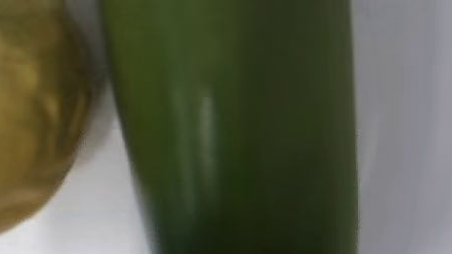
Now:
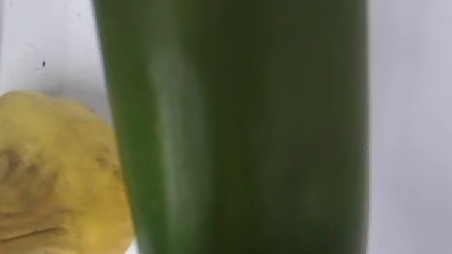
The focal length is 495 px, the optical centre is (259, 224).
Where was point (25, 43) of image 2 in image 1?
out of view
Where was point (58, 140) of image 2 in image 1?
out of view
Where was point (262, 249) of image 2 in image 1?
moved
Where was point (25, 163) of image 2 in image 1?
out of view
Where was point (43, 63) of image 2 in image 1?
out of view
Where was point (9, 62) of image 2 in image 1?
out of view
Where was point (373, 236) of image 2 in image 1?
out of view
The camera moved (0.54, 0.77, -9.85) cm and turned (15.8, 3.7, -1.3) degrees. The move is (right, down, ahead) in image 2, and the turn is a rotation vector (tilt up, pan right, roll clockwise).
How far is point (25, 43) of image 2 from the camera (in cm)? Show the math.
In image 1: out of view, so can't triangulate
Depth by eye ≈ 21.8 cm
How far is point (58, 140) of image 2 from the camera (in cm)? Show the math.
In image 1: out of view, so can't triangulate
Depth by eye ≈ 16.5 cm
